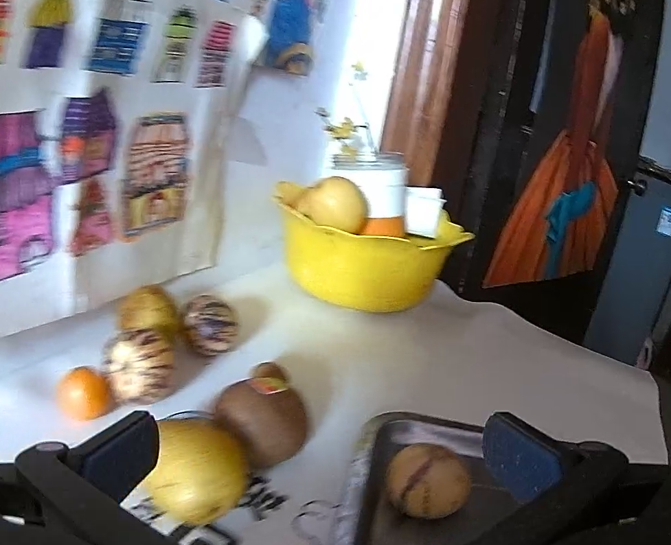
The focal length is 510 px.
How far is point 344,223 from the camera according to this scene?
466 mm

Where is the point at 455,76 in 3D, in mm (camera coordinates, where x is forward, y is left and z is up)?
(598, -151, 247)

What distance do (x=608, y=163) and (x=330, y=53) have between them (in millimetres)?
900

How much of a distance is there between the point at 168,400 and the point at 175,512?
0.407 feet

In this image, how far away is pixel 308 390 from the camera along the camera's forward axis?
388 millimetres

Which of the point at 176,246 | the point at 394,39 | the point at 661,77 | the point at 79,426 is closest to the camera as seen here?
the point at 79,426

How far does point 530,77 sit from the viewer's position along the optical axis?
808mm

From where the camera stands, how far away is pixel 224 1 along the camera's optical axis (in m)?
0.401

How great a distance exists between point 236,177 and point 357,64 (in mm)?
232

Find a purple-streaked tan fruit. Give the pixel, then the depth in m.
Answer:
[428, 480], 0.266 m

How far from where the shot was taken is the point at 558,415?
0.415m

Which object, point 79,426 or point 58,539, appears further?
point 79,426

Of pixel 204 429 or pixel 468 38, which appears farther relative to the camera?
pixel 468 38

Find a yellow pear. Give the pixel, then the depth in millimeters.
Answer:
[196, 473], 225 millimeters

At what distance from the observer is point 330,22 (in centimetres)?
55.9

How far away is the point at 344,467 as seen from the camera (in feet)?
1.021

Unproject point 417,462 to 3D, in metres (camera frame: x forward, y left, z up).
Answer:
(0.275, -0.048, -0.108)

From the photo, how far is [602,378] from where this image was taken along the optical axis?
1.640ft

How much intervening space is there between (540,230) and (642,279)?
98.2 cm

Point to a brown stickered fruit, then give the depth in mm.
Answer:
[263,421], 280 mm
